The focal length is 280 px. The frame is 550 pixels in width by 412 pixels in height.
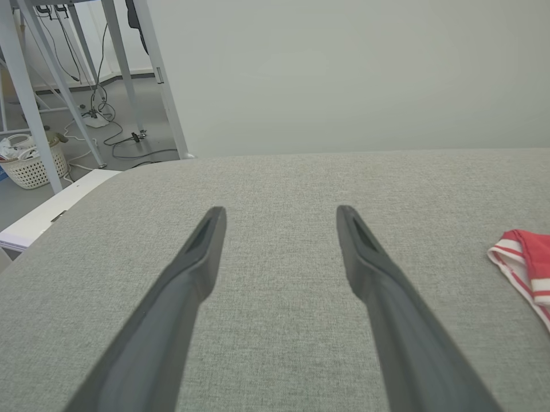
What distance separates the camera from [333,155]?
0.41 m

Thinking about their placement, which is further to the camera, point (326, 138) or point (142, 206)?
point (326, 138)

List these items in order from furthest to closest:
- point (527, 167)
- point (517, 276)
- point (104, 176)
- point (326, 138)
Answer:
point (104, 176) > point (326, 138) > point (527, 167) > point (517, 276)

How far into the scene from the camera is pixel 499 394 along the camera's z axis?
0.511 feet

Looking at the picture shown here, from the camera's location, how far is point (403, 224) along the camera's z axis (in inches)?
10.48

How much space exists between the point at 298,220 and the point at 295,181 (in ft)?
0.25

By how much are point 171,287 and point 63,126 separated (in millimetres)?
2403

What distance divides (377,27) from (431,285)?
485 millimetres

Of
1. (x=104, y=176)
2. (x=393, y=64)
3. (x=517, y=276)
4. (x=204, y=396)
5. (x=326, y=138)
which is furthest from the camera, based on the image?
(x=104, y=176)

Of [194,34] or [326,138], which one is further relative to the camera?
[326,138]

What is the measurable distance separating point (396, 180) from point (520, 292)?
0.16 meters

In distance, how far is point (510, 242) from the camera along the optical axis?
0.716 feet

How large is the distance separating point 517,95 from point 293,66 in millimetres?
446

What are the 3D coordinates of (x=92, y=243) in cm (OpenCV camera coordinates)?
(-19.7, 4.1, 29.6)

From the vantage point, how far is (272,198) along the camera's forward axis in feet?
1.05

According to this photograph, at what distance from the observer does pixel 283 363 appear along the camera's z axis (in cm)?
18.2

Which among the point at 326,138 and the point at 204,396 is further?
the point at 326,138

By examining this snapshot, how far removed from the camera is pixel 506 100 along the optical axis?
0.54 meters

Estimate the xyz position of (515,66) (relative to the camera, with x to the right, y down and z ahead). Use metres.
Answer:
(0.450, -0.262, 0.500)

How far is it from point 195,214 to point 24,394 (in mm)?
195

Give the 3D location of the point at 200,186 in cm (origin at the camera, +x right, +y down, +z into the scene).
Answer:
(-9.7, -2.6, 36.4)

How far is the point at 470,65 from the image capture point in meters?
0.51

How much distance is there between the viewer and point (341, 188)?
1.064ft
